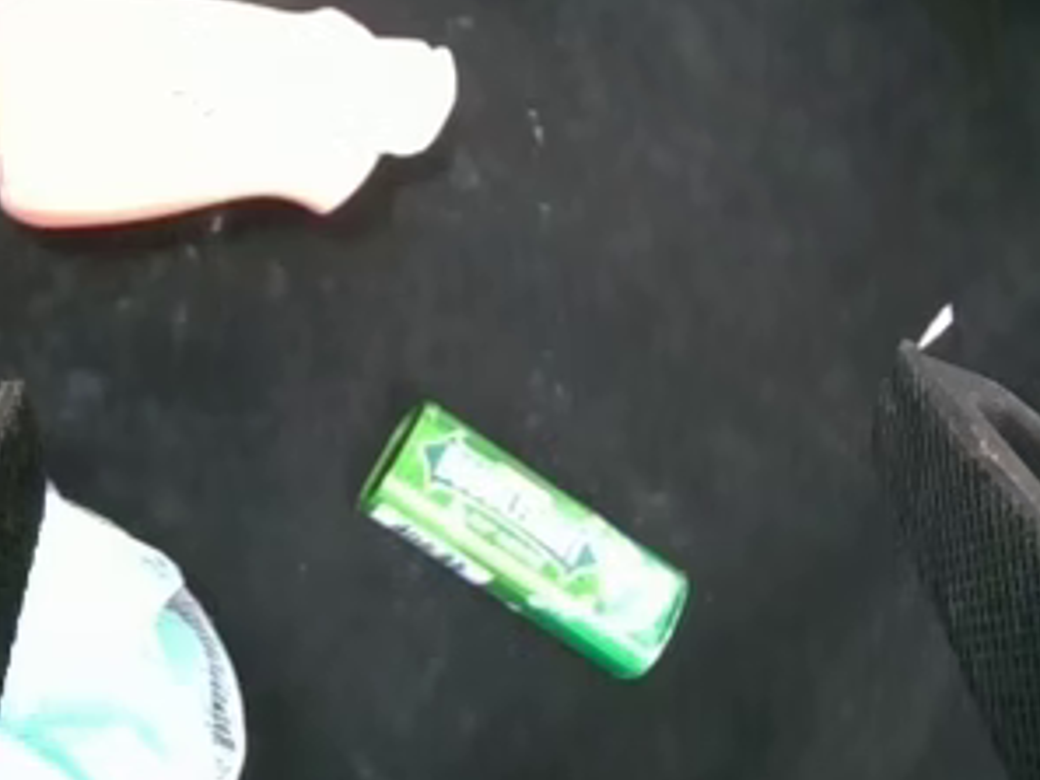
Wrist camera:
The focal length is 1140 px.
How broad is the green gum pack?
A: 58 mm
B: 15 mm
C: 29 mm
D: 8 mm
C
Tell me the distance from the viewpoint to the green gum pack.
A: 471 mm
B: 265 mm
B
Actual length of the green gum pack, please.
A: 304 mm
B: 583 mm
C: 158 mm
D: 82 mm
D
